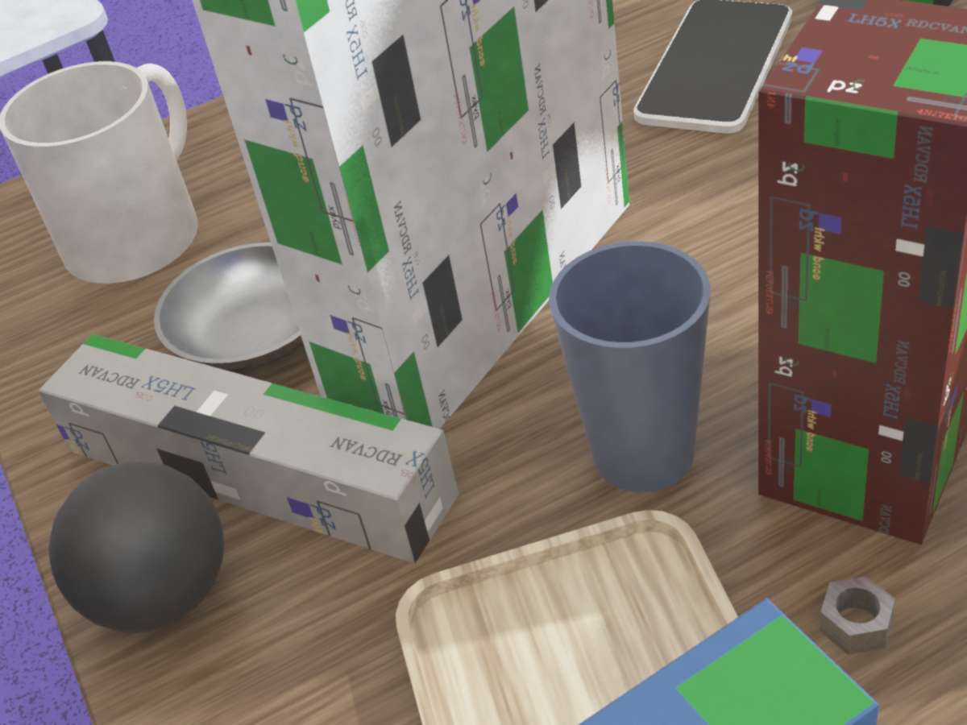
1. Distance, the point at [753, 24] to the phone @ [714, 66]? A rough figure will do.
about 5 centimeters
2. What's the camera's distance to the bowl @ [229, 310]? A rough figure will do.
about 72 centimeters
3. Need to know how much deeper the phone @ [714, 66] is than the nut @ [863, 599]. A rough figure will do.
about 29 centimeters
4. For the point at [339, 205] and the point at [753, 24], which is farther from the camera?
the point at [753, 24]
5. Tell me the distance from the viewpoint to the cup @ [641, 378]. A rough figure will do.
about 53 centimeters
